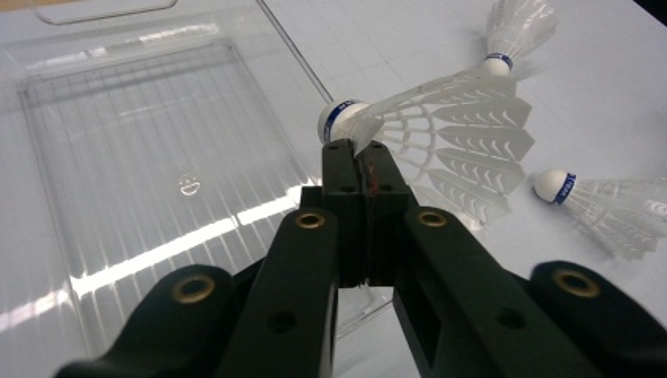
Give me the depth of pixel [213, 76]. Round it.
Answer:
Its depth is about 0.27m.
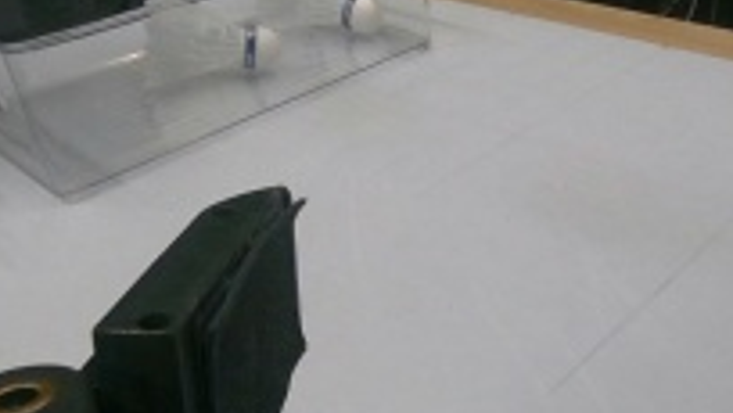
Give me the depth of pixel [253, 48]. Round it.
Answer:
Its depth is about 0.42m.
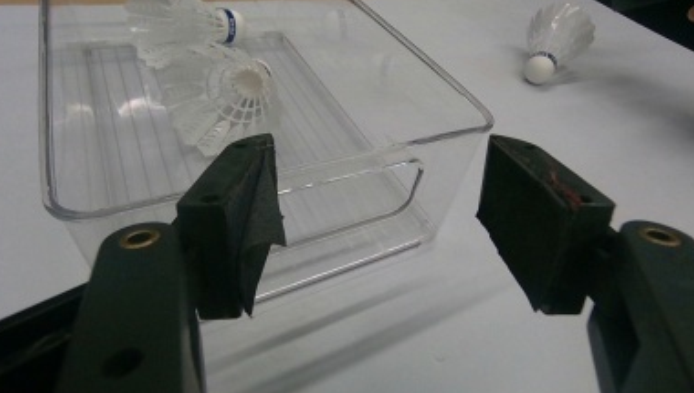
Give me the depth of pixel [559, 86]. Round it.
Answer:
Its depth is about 0.37m.
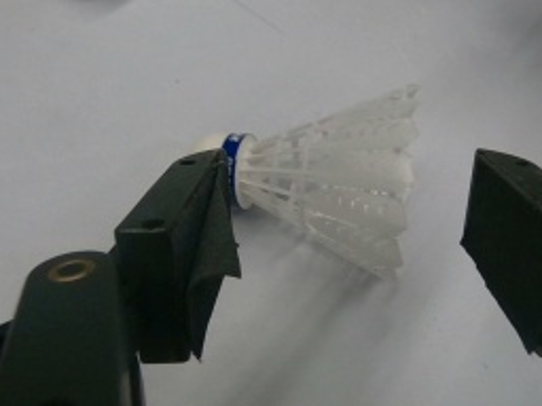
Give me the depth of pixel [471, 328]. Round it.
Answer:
Its depth is about 0.16m.
